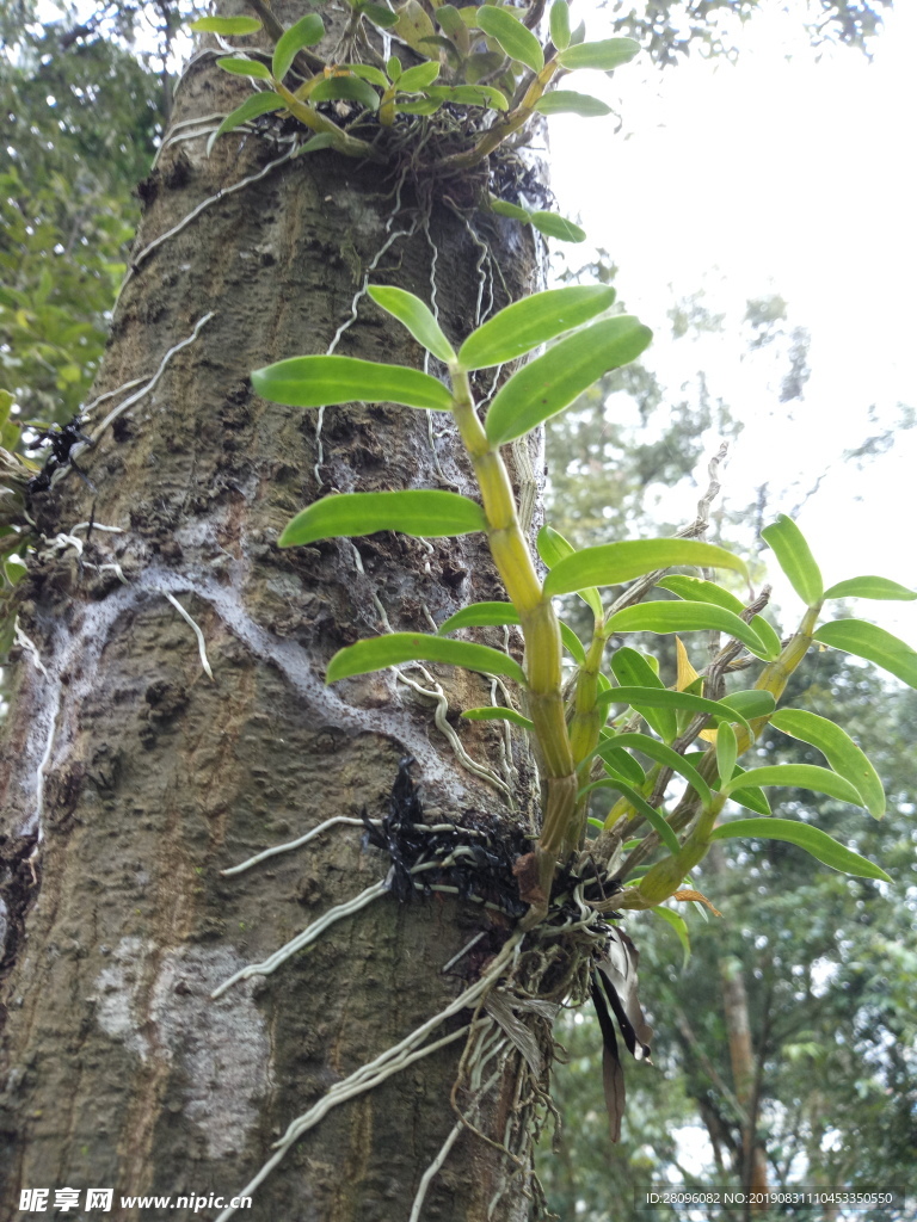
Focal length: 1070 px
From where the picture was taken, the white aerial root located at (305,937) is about 41.1 centimeters away.
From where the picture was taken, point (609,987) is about 47.4 centimeters away.
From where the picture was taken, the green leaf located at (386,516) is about 34.6 centimeters away.
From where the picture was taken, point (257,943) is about 41.0 centimeters away.
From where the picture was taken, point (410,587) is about 51.4 centimeters away.
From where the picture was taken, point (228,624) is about 47.0 centimeters away.
